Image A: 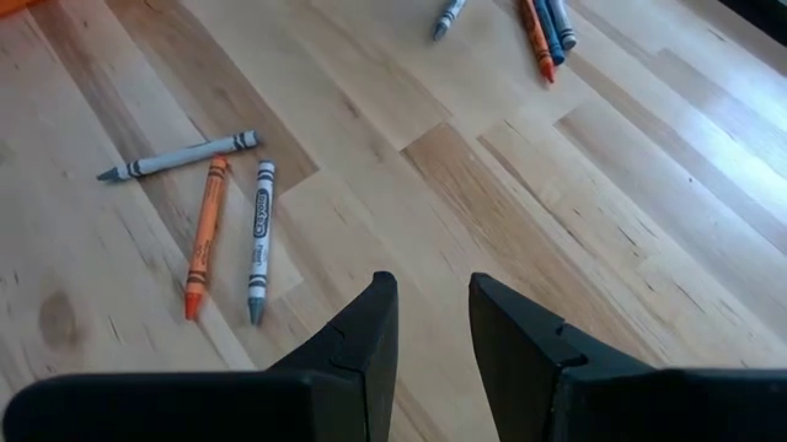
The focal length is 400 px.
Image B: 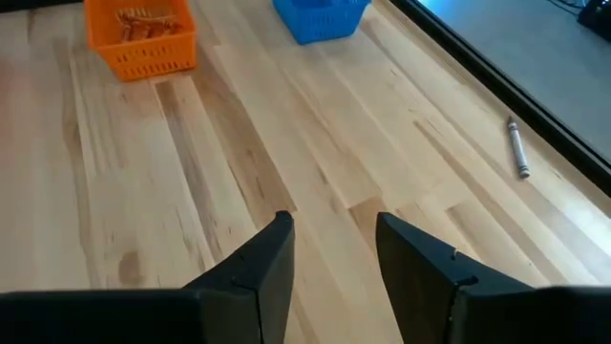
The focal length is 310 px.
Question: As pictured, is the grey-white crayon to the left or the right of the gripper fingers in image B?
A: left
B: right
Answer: B

